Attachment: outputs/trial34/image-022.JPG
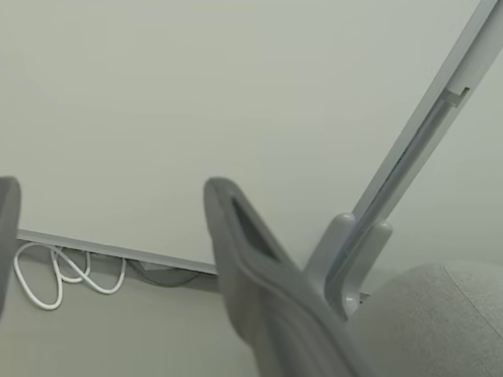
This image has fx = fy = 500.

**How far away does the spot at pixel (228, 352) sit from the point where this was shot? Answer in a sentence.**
The camera sees the spot at pixel (228, 352) at a depth of 85.1 centimetres.

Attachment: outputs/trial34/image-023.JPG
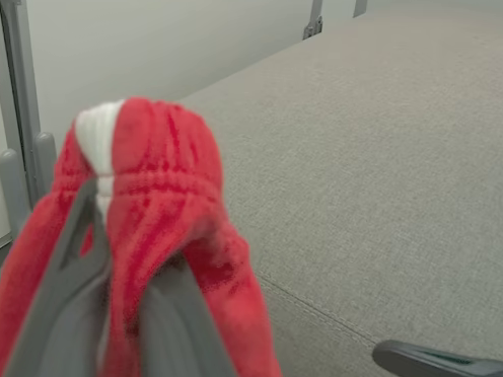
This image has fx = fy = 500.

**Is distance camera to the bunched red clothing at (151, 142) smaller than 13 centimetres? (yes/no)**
yes

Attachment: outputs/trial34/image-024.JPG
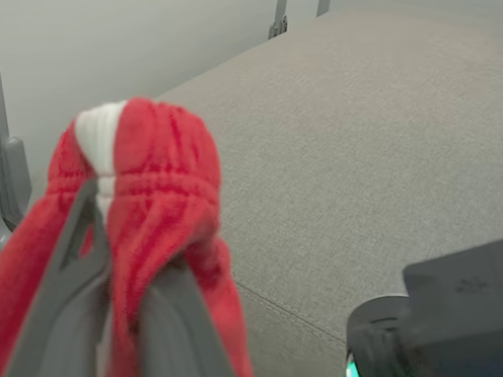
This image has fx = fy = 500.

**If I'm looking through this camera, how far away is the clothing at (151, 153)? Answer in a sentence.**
The distance between the lens and the clothing at (151, 153) is 7.8 centimetres.

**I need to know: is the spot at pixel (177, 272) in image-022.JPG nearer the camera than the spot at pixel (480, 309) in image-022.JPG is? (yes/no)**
no

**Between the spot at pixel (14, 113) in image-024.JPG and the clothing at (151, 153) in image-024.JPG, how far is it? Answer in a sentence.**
Going straight from the clothing at (151, 153) in image-024.JPG to the spot at pixel (14, 113) in image-024.JPG covers 80.2 centimetres.

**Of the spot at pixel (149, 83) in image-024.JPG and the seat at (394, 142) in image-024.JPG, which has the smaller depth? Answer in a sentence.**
Comparing how far the spot at pixel (149, 83) in image-024.JPG and the seat at (394, 142) in image-024.JPG are from the camera, the nearer is the seat at (394, 142) in image-024.JPG.

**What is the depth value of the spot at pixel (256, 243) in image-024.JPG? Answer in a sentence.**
The spot at pixel (256, 243) in image-024.JPG lies at roughly 46.1 centimetres from the camera.

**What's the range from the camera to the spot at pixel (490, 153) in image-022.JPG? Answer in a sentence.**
Relative to the camera, the spot at pixel (490, 153) in image-022.JPG sits at a depth of 93.6 centimetres.

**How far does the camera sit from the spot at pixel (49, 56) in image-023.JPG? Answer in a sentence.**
The picture puts the spot at pixel (49, 56) in image-023.JPG at a depth of 75.3 centimetres.

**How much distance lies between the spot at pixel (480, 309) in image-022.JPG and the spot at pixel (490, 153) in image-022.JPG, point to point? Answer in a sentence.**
A straight line from the spot at pixel (480, 309) in image-022.JPG to the spot at pixel (490, 153) in image-022.JPG would be 41.0 centimetres long.

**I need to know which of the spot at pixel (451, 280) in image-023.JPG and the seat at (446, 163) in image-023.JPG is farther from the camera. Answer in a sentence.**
Of the spot at pixel (451, 280) in image-023.JPG and the seat at (446, 163) in image-023.JPG, the one with the larger depth is the seat at (446, 163) in image-023.JPG.

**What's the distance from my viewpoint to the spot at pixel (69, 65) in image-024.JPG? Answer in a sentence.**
The distance from the camera to the spot at pixel (69, 65) in image-024.JPG is 85.0 centimetres.

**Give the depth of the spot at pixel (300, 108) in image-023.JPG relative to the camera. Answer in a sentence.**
From the lens, the spot at pixel (300, 108) in image-023.JPG is about 65.6 centimetres away.

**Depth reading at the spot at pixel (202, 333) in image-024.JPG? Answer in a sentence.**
Relative to the camera, the spot at pixel (202, 333) in image-024.JPG sits at a depth of 6.7 centimetres.

